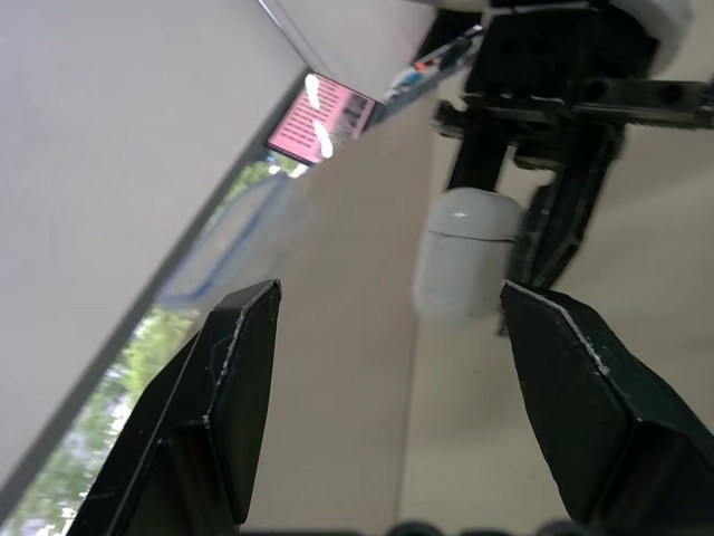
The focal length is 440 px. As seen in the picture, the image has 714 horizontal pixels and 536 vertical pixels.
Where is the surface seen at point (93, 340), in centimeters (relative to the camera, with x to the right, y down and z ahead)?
(-39.1, 10.1, 63.8)

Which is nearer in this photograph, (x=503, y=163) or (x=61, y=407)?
(x=503, y=163)

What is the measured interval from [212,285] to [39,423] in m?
0.344

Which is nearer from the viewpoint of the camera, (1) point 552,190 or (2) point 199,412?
(2) point 199,412

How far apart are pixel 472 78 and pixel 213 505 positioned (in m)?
0.150

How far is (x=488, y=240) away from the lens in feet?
0.493

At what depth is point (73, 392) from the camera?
0.603 metres

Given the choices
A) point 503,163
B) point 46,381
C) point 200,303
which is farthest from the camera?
point 46,381

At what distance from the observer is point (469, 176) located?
0.167 meters

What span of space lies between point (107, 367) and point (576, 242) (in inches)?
27.29

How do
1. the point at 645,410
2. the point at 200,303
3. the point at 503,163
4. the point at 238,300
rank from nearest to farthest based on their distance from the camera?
the point at 645,410 < the point at 238,300 < the point at 503,163 < the point at 200,303

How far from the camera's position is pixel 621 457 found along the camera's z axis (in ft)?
0.203

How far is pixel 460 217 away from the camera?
0.153 m

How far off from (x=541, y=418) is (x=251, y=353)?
0.180ft

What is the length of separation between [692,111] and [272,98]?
0.999 m

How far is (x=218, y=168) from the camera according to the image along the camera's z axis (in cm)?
86.4

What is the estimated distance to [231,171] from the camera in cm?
88.3

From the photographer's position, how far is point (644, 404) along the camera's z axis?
0.061 m

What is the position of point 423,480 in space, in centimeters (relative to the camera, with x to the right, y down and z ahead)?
(3.2, 10.6, 22.2)

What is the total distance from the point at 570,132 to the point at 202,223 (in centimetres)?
76.4

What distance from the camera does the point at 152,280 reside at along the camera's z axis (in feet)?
2.377

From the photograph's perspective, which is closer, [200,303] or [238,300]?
[238,300]

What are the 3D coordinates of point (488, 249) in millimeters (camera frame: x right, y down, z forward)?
(44, -7, 150)
